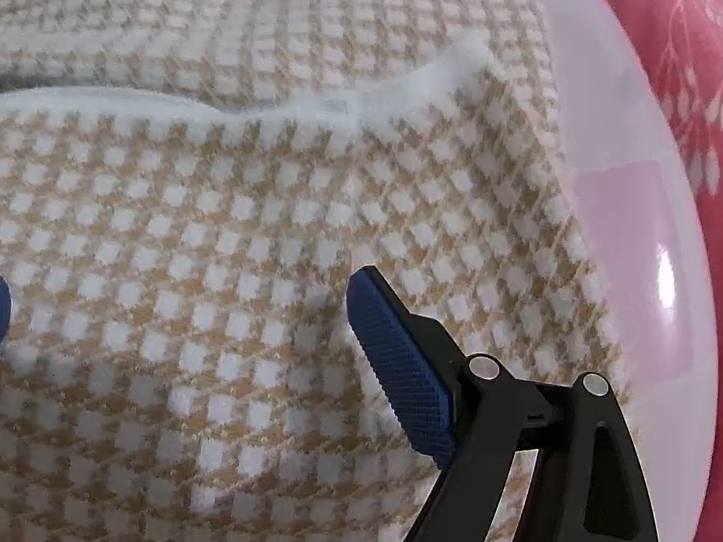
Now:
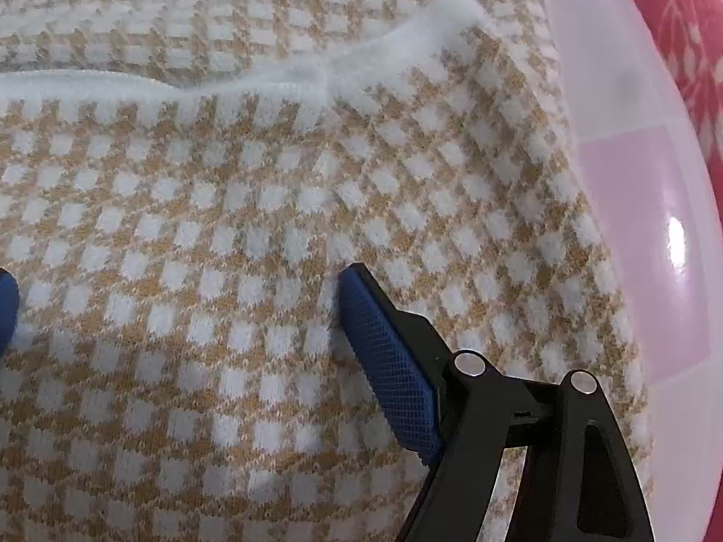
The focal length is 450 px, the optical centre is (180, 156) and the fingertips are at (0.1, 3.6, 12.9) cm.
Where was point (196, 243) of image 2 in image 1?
[235, 250]
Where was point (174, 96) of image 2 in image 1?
[221, 119]
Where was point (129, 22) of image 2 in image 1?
[180, 48]
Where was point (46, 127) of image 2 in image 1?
[100, 139]
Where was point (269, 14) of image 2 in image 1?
[306, 50]
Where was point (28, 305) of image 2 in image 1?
[80, 295]
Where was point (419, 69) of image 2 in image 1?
[435, 105]
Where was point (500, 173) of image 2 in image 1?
[502, 198]
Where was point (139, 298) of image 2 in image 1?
[185, 296]
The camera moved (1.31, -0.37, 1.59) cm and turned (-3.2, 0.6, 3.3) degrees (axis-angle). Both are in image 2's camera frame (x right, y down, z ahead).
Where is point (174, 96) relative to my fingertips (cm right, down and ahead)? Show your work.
In image 1: (221, 119)
Lens distortion: small
Without the rotation = (221, 119) rotated by (3.2, -0.6, -3.3) degrees = (214, 91)
Shift in x = 214 - 174 = 40 px
Pixels from centre = 214 - 180 = 34 px
Depth = (focal length * move right - pixels from centre * move ahead) / shift = (450 * 1.31 - 34 * 1.59) / 40 = (589.5 - 54.06) / 40 = 535.44 / 40 = 13.4 cm
Right of the camera = (x - centre x) * depth / focal length = (174 - 180) * 13.4 / 450 = -0.2 cm
Down from the camera = (y - centre y) * depth / focal length = (96 - 156) * 13.4 / 450 = -1.8 cm
From the fingertips = (right, down, depth) - fingertips = (-0.2, -1.8, 13.4) - (0.1, 3.6, 12.9) = (-0.3, -5.4, 0.5) cm
Would closing now pinch that exact spot? no
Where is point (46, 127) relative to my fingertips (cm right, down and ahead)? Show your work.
In image 1: (100, 139)
Lens distortion: too large to triangulate
Estimated depth: about 13.9 cm
Right of the camera: about -4.3 cm
Down from the camera: about -0.9 cm
From the fingertips = (right, down, depth) - fingertips = (-4.3, -0.9, 13.9) - (0.1, 3.6, 12.9) = (-4.4, -4.5, 1.0) cm
Would closing now pinch that exact spot? no
